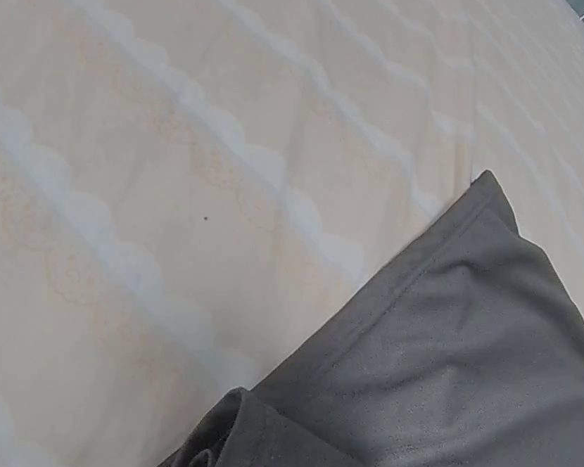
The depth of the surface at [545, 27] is 21.5 inches.
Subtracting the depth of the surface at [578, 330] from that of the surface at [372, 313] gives -2.4 inches.
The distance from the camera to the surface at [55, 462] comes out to 3.8 inches.
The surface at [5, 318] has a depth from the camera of 4.3 inches.
